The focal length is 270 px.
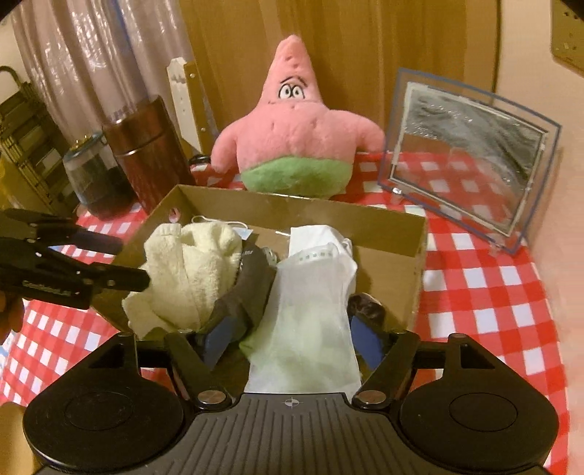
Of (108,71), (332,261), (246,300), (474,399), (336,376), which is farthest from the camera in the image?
(108,71)

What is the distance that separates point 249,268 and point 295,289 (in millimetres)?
52

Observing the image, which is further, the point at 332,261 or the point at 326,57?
the point at 326,57

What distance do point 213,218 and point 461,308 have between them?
0.348m

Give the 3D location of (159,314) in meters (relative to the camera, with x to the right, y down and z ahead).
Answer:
(-0.123, 0.057, 0.228)

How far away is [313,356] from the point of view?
18.5 cm

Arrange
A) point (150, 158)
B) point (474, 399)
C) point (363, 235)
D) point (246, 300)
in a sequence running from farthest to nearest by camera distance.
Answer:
1. point (150, 158)
2. point (363, 235)
3. point (246, 300)
4. point (474, 399)

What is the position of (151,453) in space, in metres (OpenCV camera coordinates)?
(-0.026, 0.037, 0.035)

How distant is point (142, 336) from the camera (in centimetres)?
20.9

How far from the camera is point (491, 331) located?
21.8 cm

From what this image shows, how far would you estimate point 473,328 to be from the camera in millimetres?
227

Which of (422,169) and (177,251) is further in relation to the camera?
(422,169)

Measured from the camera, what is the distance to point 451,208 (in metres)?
0.307

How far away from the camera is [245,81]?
1.249 ft

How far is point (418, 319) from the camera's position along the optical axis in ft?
0.813

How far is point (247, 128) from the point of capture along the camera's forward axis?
326 mm

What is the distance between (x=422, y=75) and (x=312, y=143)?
0.169 m

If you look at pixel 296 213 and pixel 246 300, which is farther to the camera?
pixel 296 213

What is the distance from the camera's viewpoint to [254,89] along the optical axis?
392 mm

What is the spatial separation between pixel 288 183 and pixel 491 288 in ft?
0.902

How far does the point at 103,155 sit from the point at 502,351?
65.9cm

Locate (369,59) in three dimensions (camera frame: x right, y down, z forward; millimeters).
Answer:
(117, -293, 325)

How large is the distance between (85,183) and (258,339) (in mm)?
456
